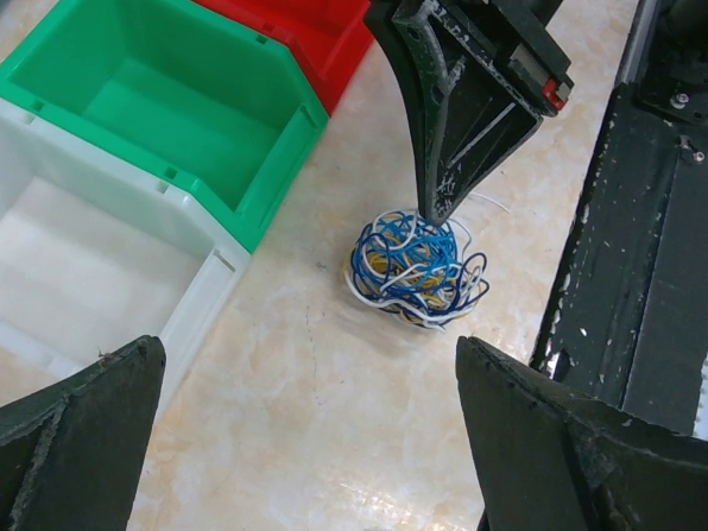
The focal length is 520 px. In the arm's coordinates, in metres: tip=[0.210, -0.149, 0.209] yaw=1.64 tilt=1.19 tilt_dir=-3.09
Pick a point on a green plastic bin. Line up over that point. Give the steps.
Green plastic bin: pixel (175, 88)
Where the gripper would land: (296, 409)
Offset right in the picture: about -0.097 m
Offset up in the picture: about 0.241 m
Picture right, in the arm's axes = (cos(yaw), sin(yaw)) = (cos(1.64), sin(1.64)) = (-0.069, 0.998)
Picture up, in the arm's axes = (-sin(yaw), cos(yaw)) = (-0.998, -0.069)
Move = offset right * picture right + offset up * picture up = -0.097 * (-0.069, 0.998) + 0.241 * (-0.998, -0.069) = (-0.234, -0.113) m
Goal = tip + move = (0.210, -0.149) + (-0.234, -0.113) = (-0.024, -0.262) m
Distance to move = sqrt((-0.234)^2 + (-0.113)^2) = 0.260 m
Lined up to begin with (within 0.02 m)? 0.260 >= 0.02, so no
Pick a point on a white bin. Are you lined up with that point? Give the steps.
White bin: pixel (38, 240)
Where the gripper would land: (296, 409)
Offset right in the picture: about -0.179 m
Offset up in the picture: about 0.111 m
Picture right, in the arm's axes = (cos(yaw), sin(yaw)) = (cos(1.64), sin(1.64)) = (-0.069, 0.998)
Picture up, in the arm's axes = (-sin(yaw), cos(yaw)) = (-0.998, -0.069)
Move = offset right * picture right + offset up * picture up = -0.179 * (-0.069, 0.998) + 0.111 * (-0.998, -0.069) = (-0.098, -0.186) m
Goal = tip + move = (0.210, -0.149) + (-0.098, -0.186) = (0.112, -0.335) m
Distance to move = sqrt((-0.098)^2 + (-0.186)^2) = 0.210 m
Lined up (within 0.02 m)? 0.210 >= 0.02, so no
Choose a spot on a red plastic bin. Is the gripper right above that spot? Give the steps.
Red plastic bin: pixel (318, 26)
Where the gripper would land: (296, 409)
Offset right in the picture: about 0.017 m
Offset up in the picture: about 0.316 m
Picture right, in the arm's axes = (cos(yaw), sin(yaw)) = (cos(1.64), sin(1.64)) = (-0.069, 0.998)
Picture up, in the arm's axes = (-sin(yaw), cos(yaw)) = (-0.998, -0.069)
Move = offset right * picture right + offset up * picture up = 0.017 * (-0.069, 0.998) + 0.316 * (-0.998, -0.069) = (-0.317, -0.005) m
Goal = tip + move = (0.210, -0.149) + (-0.317, -0.005) = (-0.107, -0.154) m
Distance to move = sqrt((-0.317)^2 + (-0.005)^2) = 0.317 m
Lined up (within 0.02 m)? 0.317 >= 0.02, so no
